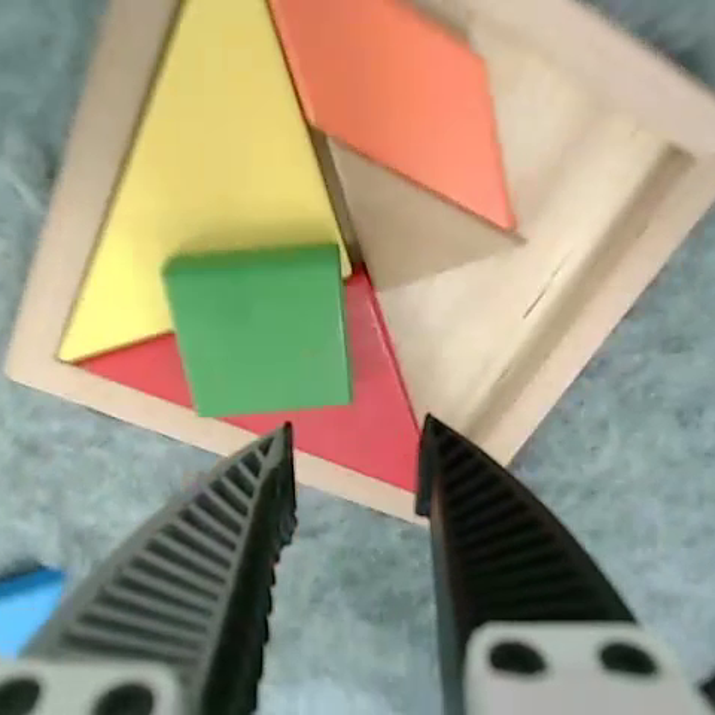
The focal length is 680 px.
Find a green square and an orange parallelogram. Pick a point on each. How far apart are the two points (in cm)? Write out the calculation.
Green square: at (259, 328), depth: about 13.3 cm
Orange parallelogram: at (407, 106), depth: about 11.4 cm
Offset in the image plane: about 4.6 cm
Depth offset = 13.3 - 11.4 = 1.9 cm
Total distance = sqrt(offset in the image plane^2 + depth offset^2) = sqrt(4.6^2 + 1.9^2) = 5.0 cm
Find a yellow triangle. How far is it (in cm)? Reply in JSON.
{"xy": [216, 164], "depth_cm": 11.7}
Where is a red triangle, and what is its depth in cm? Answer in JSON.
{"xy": [380, 414], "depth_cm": 15.7}
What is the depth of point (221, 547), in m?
0.094
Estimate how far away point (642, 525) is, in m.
0.202
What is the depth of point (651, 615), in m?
0.232
